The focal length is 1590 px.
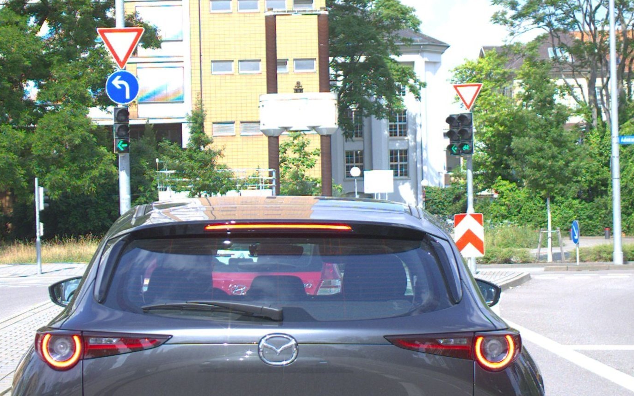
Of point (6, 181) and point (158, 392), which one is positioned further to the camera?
point (6, 181)

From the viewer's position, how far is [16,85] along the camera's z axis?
216 ft

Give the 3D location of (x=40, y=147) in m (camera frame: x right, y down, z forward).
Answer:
(-12.36, -2.25, 70.61)

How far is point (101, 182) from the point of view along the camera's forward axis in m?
67.4

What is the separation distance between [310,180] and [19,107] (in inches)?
673

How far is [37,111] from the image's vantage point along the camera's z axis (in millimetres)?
66800

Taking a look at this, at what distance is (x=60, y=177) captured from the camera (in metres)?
67.0

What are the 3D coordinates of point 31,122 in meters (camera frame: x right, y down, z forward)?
(-12.08, -3.18, 66.75)

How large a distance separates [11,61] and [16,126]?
2778 millimetres

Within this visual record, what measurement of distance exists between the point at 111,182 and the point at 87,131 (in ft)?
9.90

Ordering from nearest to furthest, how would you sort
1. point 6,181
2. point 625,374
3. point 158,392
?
point 158,392 → point 625,374 → point 6,181

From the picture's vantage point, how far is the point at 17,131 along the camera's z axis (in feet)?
217

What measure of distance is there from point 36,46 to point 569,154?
2457 cm

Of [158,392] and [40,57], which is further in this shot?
[40,57]

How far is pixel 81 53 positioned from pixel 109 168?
5323 mm

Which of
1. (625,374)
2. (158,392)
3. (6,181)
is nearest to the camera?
(158,392)

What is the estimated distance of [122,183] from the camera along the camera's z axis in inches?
2894

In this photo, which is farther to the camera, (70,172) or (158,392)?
(70,172)

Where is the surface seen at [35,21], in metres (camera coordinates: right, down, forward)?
(-11.82, -7.41, 66.51)

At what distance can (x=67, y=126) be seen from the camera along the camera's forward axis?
66.6 meters

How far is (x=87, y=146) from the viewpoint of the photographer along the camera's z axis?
227 feet

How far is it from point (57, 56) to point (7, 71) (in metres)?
3.86

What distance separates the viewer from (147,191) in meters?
74.3
